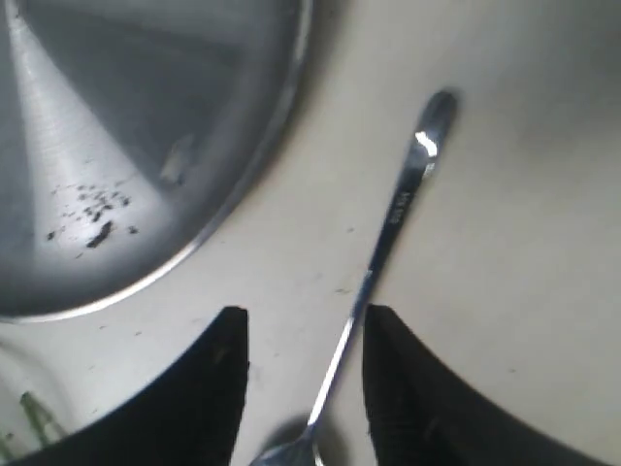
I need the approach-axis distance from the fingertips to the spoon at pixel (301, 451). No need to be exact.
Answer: 5 cm
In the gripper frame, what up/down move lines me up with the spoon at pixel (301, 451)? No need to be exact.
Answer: down by 9 cm
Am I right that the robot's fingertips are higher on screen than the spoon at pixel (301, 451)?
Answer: yes
